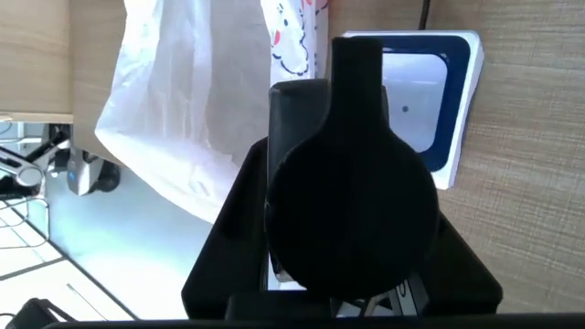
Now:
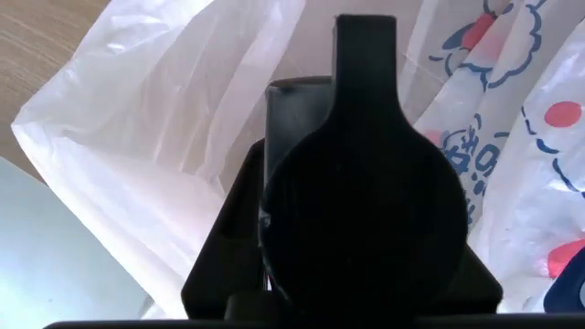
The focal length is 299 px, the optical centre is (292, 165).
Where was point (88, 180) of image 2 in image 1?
[129, 146]
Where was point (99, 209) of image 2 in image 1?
[136, 158]
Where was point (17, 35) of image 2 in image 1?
[111, 95]
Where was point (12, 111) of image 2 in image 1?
hidden
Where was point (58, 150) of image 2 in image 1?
[115, 136]
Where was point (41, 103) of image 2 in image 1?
[104, 118]
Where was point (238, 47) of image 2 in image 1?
[186, 60]
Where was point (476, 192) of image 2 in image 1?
hidden
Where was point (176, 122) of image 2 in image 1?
[170, 111]
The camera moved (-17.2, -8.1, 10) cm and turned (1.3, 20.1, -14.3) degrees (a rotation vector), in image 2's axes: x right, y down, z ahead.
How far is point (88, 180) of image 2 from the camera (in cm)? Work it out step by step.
In image 1: (129, 146)
Lens distortion: small
Corrected for the turn = (129, 146) rotated by (-1.3, -20.1, 14.3) degrees = (-32, 80)
Shift in x = -32 - 88 = -120 px
Pixels from centre = -32 - 292 = -324 px
Depth = (focal length * move right - pixels from centre * move ahead) / shift = (299 * (-17.2) - (-324) * 10) / (-120) = (-5142.8 - (-3240)) / (-120) = -1902.8 / (-120) = 15.9 cm
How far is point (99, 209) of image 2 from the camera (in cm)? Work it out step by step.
In image 1: (136, 158)
Lens distortion: small
Corrected for the turn = (136, 158) rotated by (-1.3, -20.1, 14.3) degrees = (-25, 98)
Shift in x = -25 - 99 = -124 px
Pixels from centre = -25 - 292 = -317 px
Depth = (focal length * move right - pixels from centre * move ahead) / shift = (299 * (-17.2) - (-317) * 10) / (-124) = (-5142.8 - (-3170)) / (-124) = -1972.8 / (-124) = 15.9 cm
